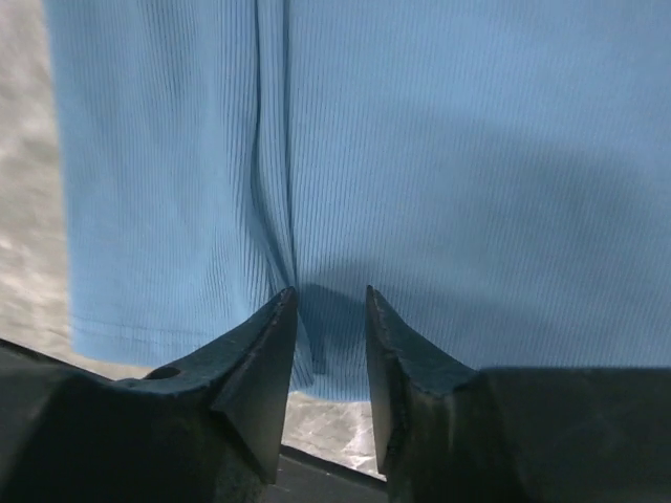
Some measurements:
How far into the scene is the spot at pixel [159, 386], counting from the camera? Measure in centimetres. Approximately 6.5 cm.
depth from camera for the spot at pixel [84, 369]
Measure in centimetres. The camera is 19.9 cm from the spot at pixel [84, 369].
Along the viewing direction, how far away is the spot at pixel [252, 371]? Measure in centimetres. 8.5 cm or so.
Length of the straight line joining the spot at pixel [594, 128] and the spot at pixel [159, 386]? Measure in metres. My estimate is 0.136 m.
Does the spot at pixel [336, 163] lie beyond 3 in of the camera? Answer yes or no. Yes
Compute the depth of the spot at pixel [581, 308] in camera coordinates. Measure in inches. It's 5.6 in away.
